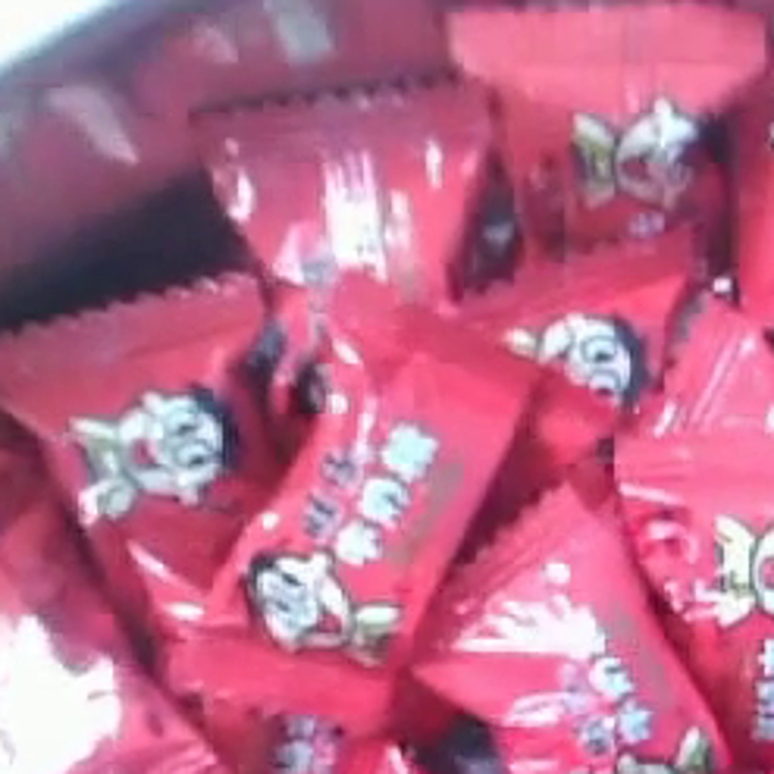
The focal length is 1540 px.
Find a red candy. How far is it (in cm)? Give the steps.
Location: (618, 92)
Endpoints: (606, 9), (615, 240)
Apparent span = √((615 − 606)² + (240 − 9)²) = 231 px
Real span ≈ 2.2 cm
Distance = focal length × real span ÷ apparent span = 1540 × 2.2 ÷ 231 = 14.7 cm
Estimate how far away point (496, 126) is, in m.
0.151
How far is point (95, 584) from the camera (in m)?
0.161
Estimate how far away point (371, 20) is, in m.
0.150
